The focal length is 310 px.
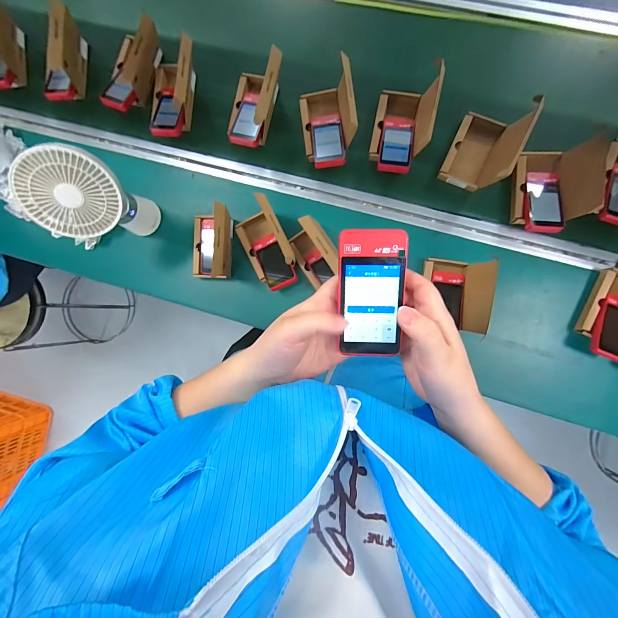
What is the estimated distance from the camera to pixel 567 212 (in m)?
0.61

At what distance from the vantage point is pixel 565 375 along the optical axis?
623 mm

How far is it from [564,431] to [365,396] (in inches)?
103.35

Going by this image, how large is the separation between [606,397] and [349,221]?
2.019ft

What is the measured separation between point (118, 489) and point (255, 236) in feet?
1.88

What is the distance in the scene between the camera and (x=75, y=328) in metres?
1.52

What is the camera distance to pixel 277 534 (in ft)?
0.53

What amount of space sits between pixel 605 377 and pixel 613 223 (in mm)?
303

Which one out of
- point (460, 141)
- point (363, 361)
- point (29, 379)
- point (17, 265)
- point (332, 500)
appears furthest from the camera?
point (29, 379)

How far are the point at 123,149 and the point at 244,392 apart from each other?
0.74m

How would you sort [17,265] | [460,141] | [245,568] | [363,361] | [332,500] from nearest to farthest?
1. [245,568]
2. [332,500]
3. [363,361]
4. [460,141]
5. [17,265]

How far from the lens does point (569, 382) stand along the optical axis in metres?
0.62

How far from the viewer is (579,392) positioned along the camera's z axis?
0.62 meters

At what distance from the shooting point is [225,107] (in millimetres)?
737

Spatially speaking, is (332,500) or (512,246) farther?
(512,246)

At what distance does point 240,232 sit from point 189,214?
0.484 feet

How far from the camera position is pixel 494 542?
0.20 m

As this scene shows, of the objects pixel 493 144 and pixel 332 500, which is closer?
pixel 332 500

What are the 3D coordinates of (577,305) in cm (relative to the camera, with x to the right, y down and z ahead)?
(53.9, -0.8, 62.9)

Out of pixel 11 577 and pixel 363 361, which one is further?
pixel 363 361

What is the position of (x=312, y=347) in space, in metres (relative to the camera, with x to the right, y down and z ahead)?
(0.003, 0.040, 0.317)

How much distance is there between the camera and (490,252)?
24.79 inches

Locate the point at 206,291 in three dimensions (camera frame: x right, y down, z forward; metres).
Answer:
(-0.244, -0.040, 0.740)
